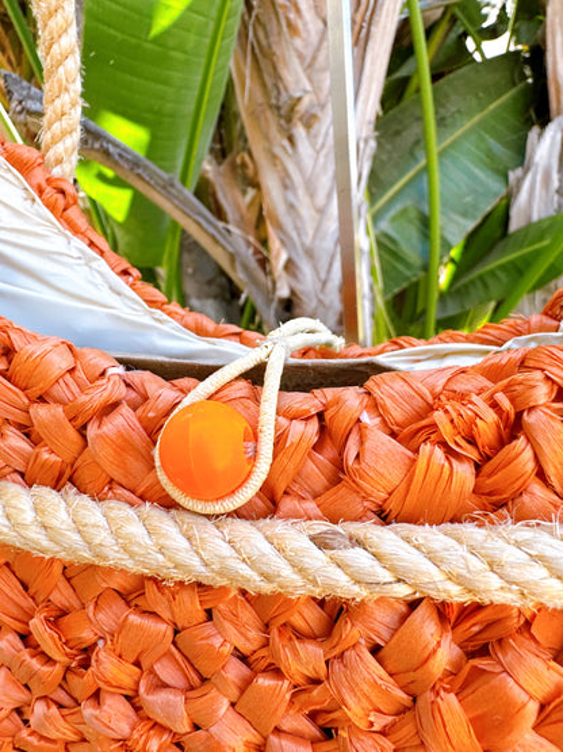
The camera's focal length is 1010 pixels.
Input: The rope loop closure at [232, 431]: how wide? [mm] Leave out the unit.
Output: 28
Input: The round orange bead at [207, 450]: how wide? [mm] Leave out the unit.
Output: 26
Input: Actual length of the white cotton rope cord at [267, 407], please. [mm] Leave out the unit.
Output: 63
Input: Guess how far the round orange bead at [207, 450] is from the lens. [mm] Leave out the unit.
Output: 268
